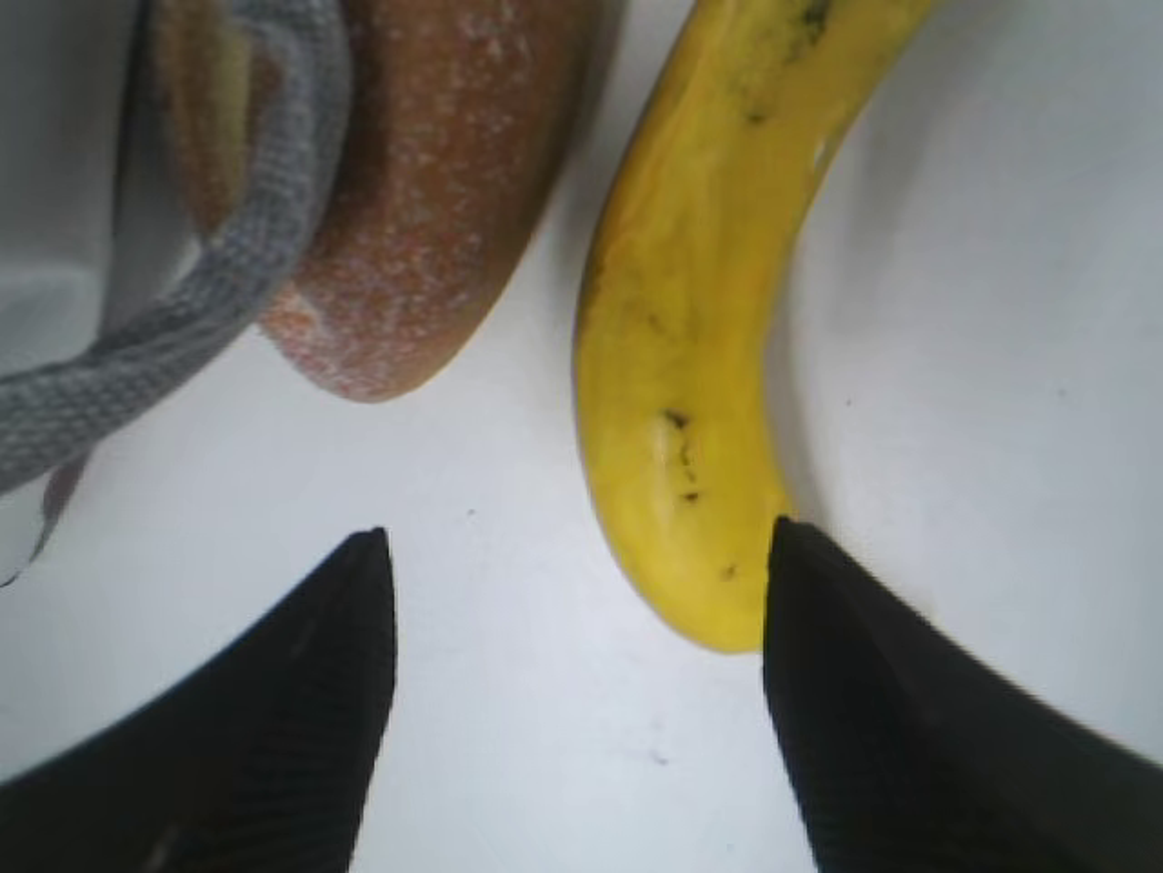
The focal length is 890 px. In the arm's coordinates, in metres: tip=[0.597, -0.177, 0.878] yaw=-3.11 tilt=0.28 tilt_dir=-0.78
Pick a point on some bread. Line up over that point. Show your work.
Bread: pixel (453, 180)
Going straight down, the gripper lands at: (624, 476)
Gap right in the image ≈ -0.025 m
Gap up in the image ≈ 0.055 m
Image right, in the arm's axes = (cos(yaw), sin(yaw)) = (cos(-3.11), sin(-3.11)) = (-1.000, -0.032)
Image up, in the arm's axes = (-sin(yaw), cos(yaw)) = (0.032, -1.000)
Move = gap right · image right + gap up · image up = -0.025 · (-1.000, -0.032) + 0.055 · (0.032, -1.000) = (0.027, -0.054) m
Goal = tip + move = (0.597, -0.177) + (0.027, -0.054) = (0.624, -0.231) m
Distance to move = √(0.027² + (-0.054)²) = 0.060 m
Lined up before moving (within 0.02 m)? 0.060 ≥ 0.02, so no
